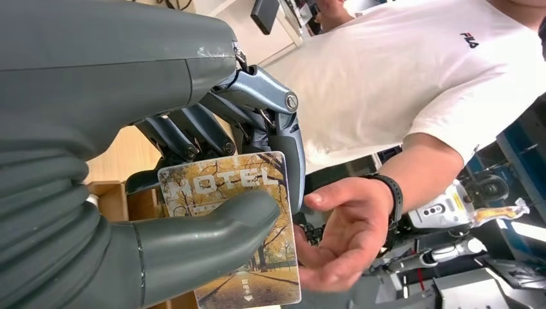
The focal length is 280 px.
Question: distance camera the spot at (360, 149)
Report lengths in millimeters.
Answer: 638 millimeters

